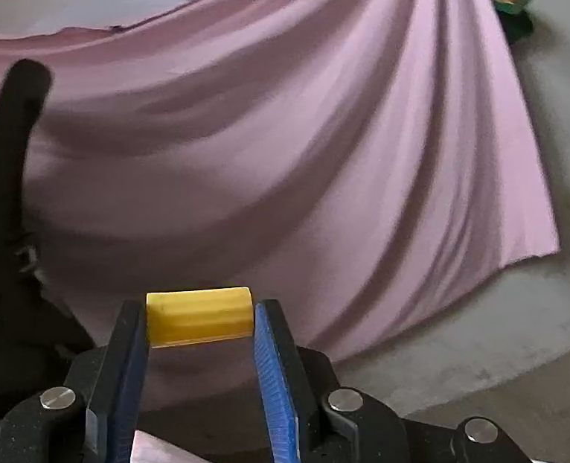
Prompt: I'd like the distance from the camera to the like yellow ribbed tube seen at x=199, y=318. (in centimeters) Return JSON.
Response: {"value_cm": 12.2}

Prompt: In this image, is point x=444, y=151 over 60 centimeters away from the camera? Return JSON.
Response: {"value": true}

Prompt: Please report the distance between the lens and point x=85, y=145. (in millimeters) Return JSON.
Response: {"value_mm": 983}

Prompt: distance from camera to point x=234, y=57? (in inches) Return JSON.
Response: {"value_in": 40.3}

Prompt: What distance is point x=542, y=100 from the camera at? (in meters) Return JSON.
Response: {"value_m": 1.241}

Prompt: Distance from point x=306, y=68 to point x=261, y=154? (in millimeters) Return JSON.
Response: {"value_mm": 248}

